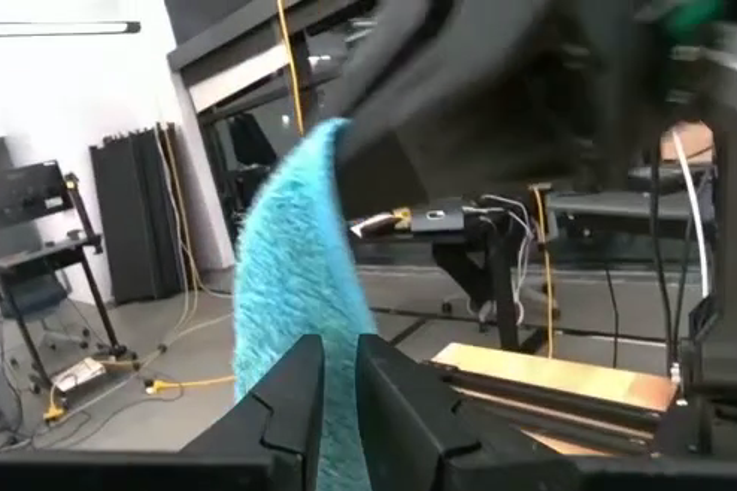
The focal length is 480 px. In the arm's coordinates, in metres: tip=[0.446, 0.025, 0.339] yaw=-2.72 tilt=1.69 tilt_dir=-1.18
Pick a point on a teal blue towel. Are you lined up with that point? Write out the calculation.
Teal blue towel: at (299, 291)
Where the gripper would land if lowered straight down: (342, 357)
Gap right in the picture ≈ -0.006 m
Gap up in the picture ≈ 0.001 m
Picture right, in the arm's axes = (cos(yaw), sin(yaw)) = (cos(-2.72), sin(-2.72)) = (-0.912, -0.409)
Picture up, in the arm's axes = (-sin(yaw), cos(yaw)) = (0.409, -0.912)
Move = gap right × picture right + gap up × picture up = -0.006 × (-0.912, -0.409) + 0.001 × (0.409, -0.912) = (0.006, 0.002) m
Target = tip + move = (0.446, 0.025) + (0.006, 0.002) = (0.452, 0.027) m
Length of the move = √(0.006² + 0.002²) = 0.006 m
Lined up (within 0.02 m)? 0.006 < 0.02, so yes
